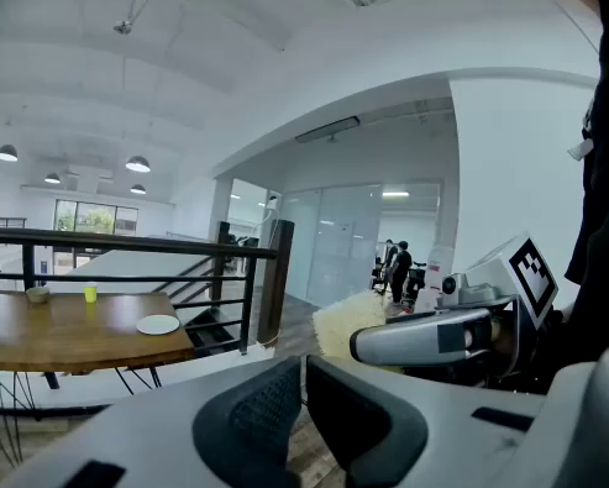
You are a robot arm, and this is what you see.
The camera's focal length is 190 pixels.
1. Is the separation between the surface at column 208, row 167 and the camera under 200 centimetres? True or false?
False.
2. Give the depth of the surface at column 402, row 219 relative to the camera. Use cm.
357.3 centimetres.
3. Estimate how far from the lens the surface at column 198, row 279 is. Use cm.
113.1 centimetres.
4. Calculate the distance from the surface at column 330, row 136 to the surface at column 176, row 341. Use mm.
3736 millimetres.
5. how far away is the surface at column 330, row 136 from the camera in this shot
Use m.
3.280 metres.
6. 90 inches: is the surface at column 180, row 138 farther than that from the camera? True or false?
True.
